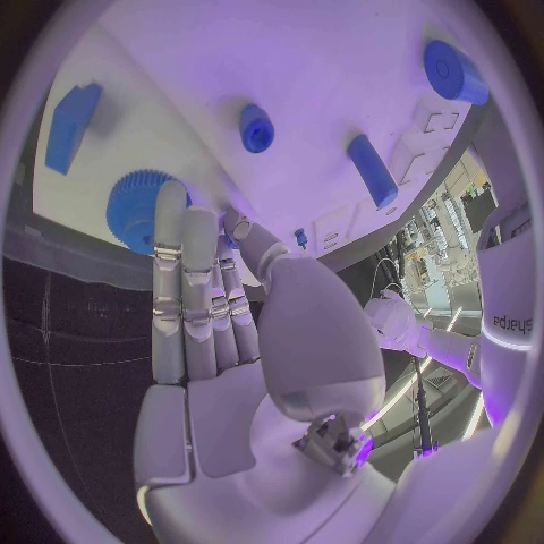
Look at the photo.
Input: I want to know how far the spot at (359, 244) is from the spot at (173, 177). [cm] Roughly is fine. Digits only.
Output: 42
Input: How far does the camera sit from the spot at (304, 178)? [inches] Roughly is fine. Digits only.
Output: 4
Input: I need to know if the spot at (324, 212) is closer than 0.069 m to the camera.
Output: No.
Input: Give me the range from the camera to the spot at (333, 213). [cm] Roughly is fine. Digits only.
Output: 17
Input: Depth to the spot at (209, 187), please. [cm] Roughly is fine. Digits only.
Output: 10
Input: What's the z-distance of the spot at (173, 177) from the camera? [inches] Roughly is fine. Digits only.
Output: 3
